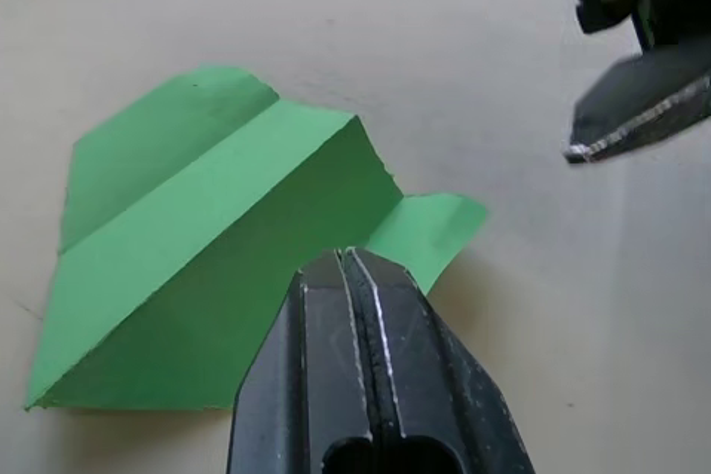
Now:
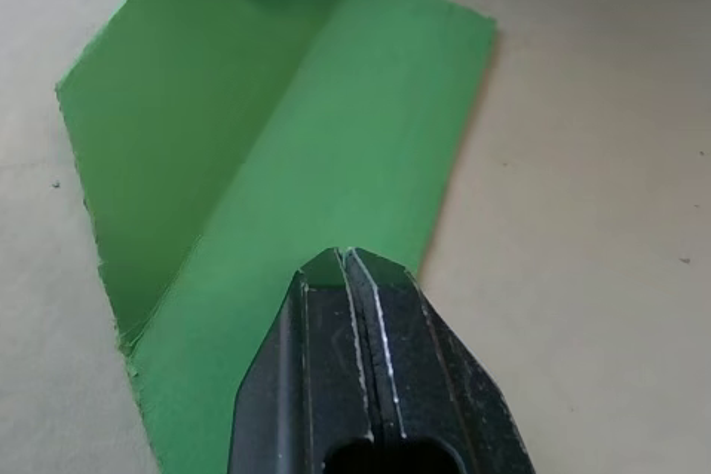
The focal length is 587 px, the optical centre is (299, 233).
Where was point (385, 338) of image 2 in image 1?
on the gripper
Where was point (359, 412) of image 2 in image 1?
on the gripper
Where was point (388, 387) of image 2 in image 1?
on the gripper
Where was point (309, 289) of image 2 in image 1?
on the gripper
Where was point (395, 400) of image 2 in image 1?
on the gripper
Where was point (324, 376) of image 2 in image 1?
on the gripper
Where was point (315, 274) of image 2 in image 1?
on the gripper
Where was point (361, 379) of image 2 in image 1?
on the gripper
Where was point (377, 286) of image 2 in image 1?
on the gripper
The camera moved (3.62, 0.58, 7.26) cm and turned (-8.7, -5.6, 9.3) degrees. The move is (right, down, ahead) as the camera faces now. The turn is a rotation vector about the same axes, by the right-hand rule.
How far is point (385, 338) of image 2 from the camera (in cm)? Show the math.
In image 1: it moves with the camera, so can't triangulate
Depth ≈ 6.7 cm
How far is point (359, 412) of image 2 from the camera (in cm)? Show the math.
In image 1: it moves with the camera, so can't triangulate
Depth ≈ 6.0 cm
